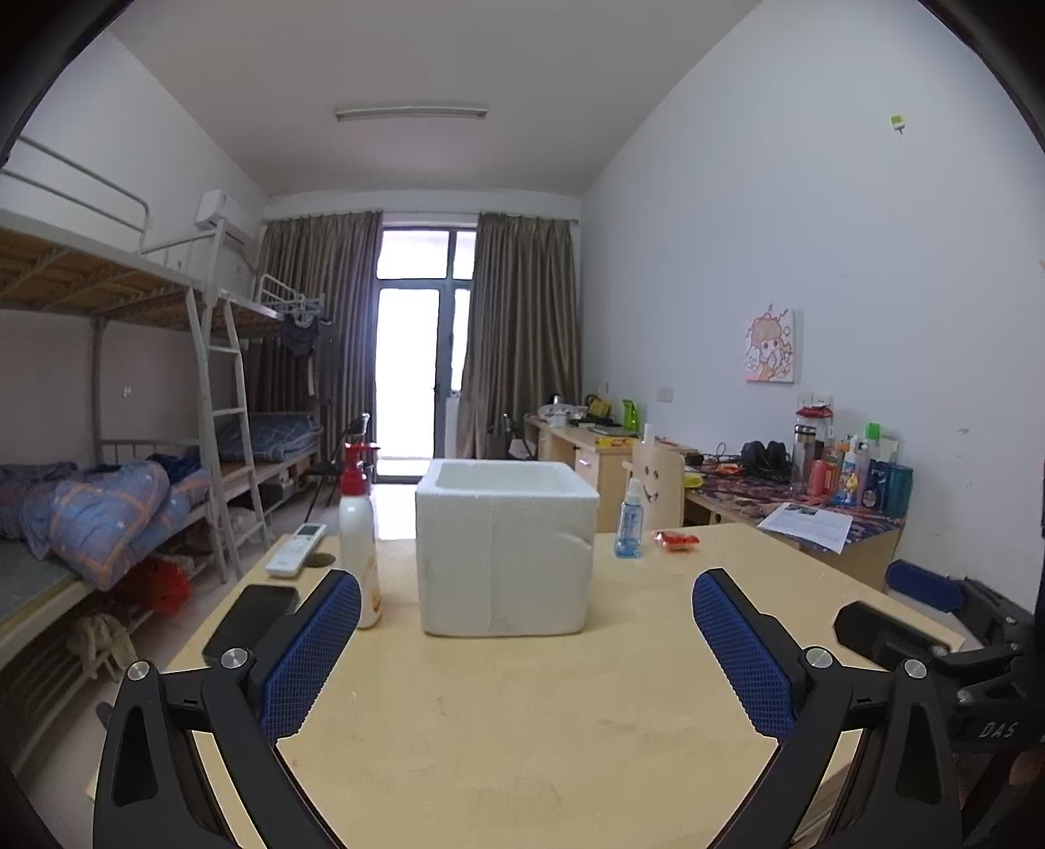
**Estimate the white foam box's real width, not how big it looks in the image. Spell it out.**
One hundred seventy-four millimetres

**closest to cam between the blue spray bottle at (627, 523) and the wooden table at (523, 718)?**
The wooden table

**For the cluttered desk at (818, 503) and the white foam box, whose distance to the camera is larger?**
The cluttered desk

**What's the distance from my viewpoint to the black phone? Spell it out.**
Three hundred forty-two millimetres

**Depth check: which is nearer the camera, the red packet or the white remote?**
The white remote

